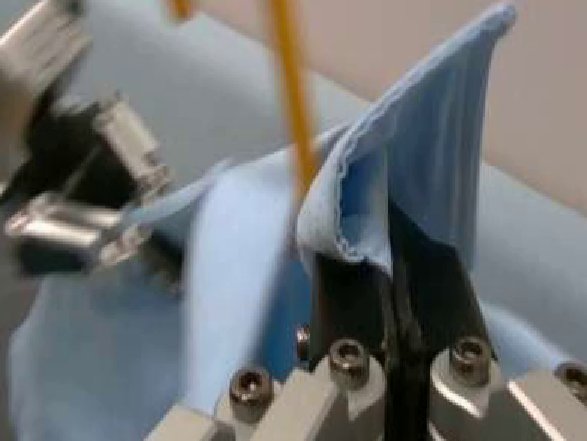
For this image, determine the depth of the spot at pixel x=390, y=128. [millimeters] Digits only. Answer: 121
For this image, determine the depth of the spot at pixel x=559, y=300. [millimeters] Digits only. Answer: 482
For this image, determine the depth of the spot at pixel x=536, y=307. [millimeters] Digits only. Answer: 492
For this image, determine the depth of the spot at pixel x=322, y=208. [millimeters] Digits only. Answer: 116
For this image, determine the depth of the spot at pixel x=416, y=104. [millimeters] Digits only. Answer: 122
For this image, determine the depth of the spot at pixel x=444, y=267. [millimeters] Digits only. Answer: 116
